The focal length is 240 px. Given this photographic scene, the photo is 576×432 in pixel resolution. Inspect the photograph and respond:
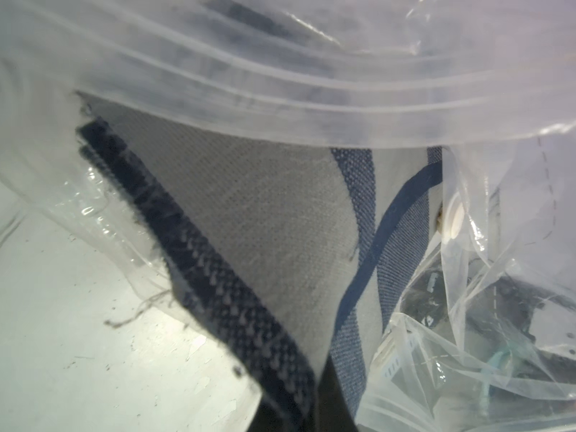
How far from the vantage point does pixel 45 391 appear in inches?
7.52

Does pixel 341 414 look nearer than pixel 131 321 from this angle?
Yes

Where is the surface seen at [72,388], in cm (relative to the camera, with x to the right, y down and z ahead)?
(-16.2, 12.3, 19.8)

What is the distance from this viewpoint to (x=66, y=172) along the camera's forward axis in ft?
0.591

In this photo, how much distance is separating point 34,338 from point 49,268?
47 millimetres

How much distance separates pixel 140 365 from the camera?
0.219 meters

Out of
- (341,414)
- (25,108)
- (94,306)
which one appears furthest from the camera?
(94,306)

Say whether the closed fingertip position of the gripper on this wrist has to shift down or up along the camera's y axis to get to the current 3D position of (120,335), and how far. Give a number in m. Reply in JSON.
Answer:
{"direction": "down", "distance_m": 0.041}

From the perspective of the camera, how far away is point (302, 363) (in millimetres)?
67

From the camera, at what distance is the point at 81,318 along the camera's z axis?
0.642 ft

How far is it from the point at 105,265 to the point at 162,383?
113mm

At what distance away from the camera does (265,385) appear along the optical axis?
0.063 m

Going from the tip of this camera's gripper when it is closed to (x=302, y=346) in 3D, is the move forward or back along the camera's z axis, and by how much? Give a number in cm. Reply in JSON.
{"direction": "back", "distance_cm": 2.8}

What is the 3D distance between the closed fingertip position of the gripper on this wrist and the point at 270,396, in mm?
37

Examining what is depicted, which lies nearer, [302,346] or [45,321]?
[302,346]

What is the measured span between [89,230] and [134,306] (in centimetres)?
6.7

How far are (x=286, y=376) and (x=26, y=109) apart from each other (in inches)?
8.67

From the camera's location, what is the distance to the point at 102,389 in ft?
0.682

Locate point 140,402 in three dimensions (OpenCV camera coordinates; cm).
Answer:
(-12.7, 15.1, 22.2)

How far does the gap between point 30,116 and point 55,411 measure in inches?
7.80

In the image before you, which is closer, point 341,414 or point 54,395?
point 341,414

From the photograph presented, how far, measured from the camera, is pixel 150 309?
0.217 metres

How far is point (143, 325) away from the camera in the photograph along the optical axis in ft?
0.708

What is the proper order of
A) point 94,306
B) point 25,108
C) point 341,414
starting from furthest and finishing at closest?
1. point 94,306
2. point 25,108
3. point 341,414

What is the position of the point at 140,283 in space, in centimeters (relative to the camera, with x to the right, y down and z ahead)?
(-12.0, 5.3, 21.1)

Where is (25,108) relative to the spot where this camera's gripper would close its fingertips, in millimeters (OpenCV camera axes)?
(-174, -113, 71)

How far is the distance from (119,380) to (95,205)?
0.448 ft
